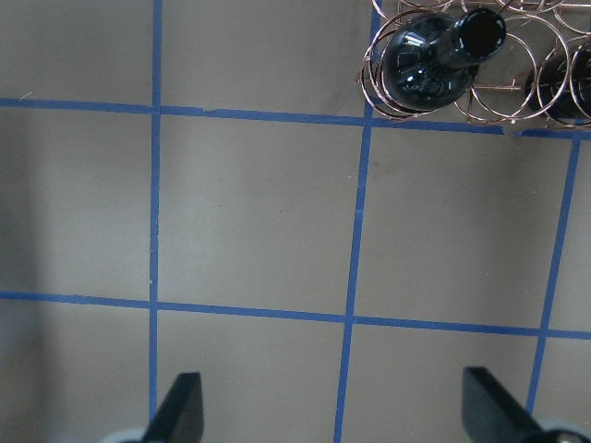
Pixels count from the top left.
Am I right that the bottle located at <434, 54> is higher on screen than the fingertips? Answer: yes
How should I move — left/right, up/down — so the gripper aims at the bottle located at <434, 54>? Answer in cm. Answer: 7.6 right / 15.6 up
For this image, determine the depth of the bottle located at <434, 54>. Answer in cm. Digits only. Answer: 27.7
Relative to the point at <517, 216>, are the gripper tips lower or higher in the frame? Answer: lower
